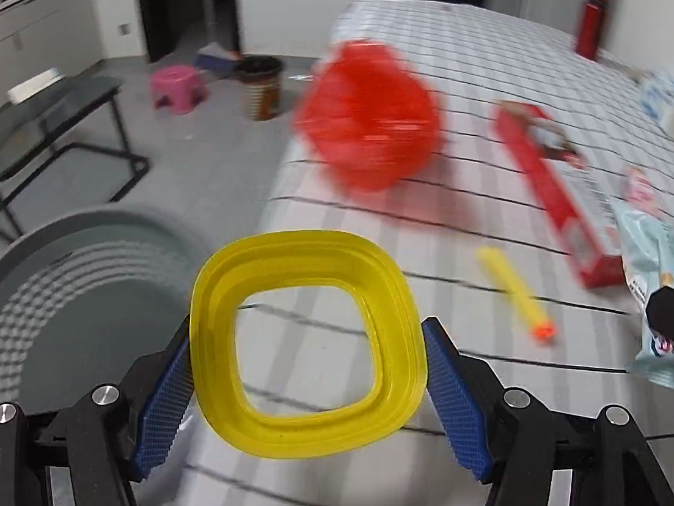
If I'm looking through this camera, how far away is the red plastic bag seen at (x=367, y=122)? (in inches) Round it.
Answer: 9 inches
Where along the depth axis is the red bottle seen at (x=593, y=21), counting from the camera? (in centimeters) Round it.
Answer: 58 centimeters
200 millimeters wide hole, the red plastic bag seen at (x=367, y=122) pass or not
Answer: Yep
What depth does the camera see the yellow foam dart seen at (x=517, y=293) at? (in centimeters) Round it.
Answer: 20 centimeters
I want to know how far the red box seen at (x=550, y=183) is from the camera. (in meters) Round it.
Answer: 0.25 meters
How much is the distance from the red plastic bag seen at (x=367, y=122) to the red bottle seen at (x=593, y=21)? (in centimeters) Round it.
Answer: 81 centimeters
